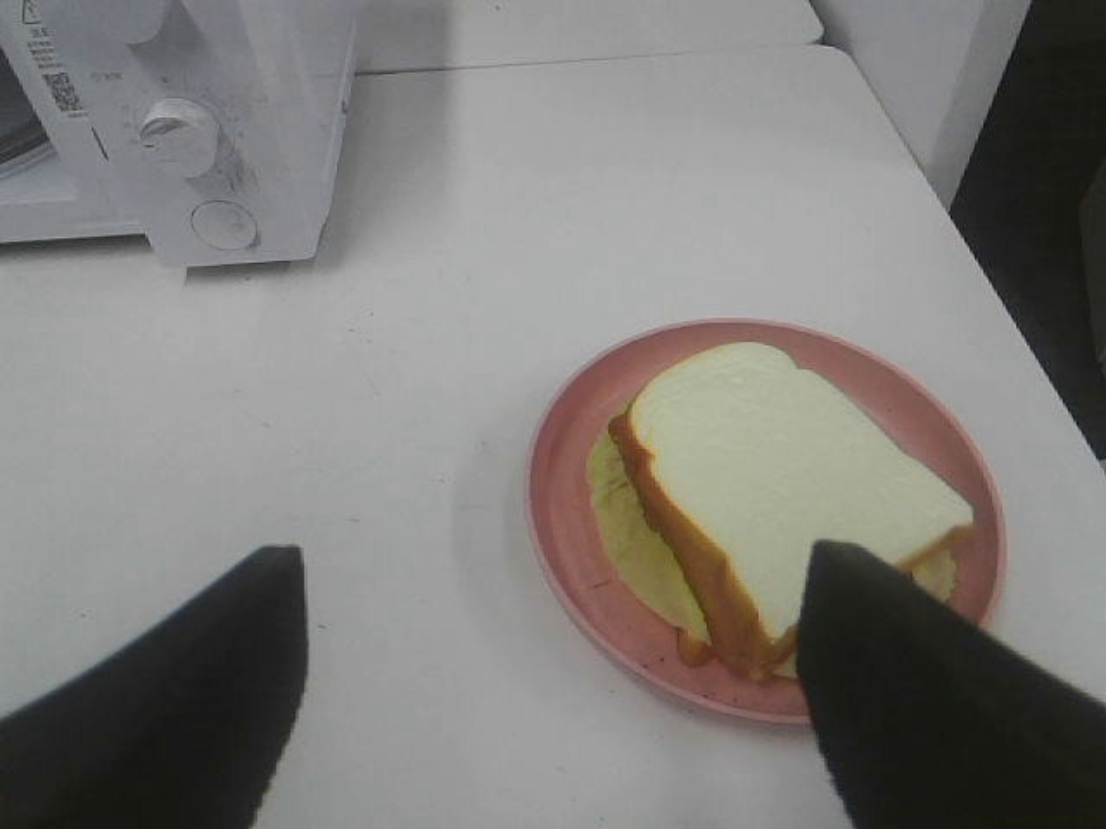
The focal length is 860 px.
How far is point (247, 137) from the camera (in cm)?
45.8
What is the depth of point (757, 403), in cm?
38.9
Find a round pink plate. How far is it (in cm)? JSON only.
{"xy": [920, 423], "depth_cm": 41.6}
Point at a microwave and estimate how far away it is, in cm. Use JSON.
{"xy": [182, 121], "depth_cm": 43.1}
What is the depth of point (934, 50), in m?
0.57
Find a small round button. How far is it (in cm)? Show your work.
Pixel: (225, 225)
Edge pixels: (192, 225), (256, 225)
Apparent span = 256 − 192 = 64 px
Real span ≈ 3.6 cm
Depth = focal length × real span ÷ apparent span = 860 × 3.6 ÷ 64 = 48.4 cm
